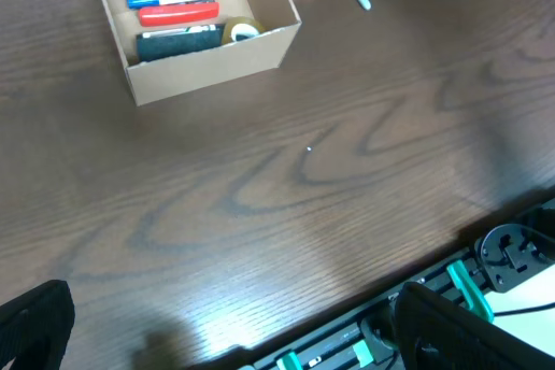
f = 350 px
Ignoring left-right and up-down, how far ahead of the fingers along the gripper's pointing direction is the box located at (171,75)? Use a full sentence.

Only counting the approach direction, the box is forward of the fingertip plane by 31.6 cm.

What's the lateral misalignment of the box relative to the jaws? Use a full sentence.

The horizontal offset in the image from the tool tip to the box is 6.4 cm left.

In the wrist-mounted camera's picture, how far above or below the tool's aim does the box appear? Use a full sentence.

In the gripper frame, the vertical correction needed to align with the box is 0.4 cm up.

